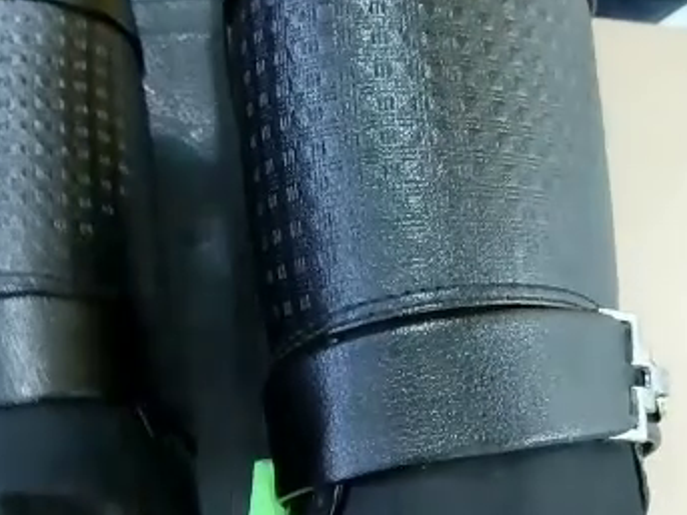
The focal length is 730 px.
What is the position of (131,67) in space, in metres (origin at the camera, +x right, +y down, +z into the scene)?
(-0.052, -0.048, 0.172)

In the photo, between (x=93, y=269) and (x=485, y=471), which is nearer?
(x=485, y=471)

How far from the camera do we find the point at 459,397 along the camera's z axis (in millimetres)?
94

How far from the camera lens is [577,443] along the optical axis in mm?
98

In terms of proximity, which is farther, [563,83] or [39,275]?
[39,275]

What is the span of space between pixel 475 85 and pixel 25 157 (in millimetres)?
95

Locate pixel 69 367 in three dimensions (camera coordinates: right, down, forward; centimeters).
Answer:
(-5.4, 2.1, 13.4)

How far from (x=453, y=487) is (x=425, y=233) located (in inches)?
1.37

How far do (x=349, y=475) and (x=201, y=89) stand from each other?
0.477ft

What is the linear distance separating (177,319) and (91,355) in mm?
74

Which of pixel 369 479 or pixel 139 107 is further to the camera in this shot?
pixel 139 107

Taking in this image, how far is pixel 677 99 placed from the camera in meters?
0.38

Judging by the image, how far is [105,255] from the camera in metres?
0.15

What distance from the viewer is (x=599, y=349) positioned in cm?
10.3

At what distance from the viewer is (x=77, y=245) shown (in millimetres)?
145

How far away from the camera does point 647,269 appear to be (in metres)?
0.36

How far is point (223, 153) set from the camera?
214 mm

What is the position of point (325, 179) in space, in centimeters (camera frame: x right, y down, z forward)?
(-0.3, -1.1, 10.6)

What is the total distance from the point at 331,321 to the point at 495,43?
5.0cm

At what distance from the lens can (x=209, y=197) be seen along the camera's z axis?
0.21 meters

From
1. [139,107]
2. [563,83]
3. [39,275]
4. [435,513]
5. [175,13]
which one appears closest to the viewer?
[435,513]

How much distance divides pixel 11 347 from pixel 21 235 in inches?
0.94

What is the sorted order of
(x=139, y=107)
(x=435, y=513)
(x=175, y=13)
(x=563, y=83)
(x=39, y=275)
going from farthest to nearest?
(x=175, y=13)
(x=139, y=107)
(x=39, y=275)
(x=563, y=83)
(x=435, y=513)
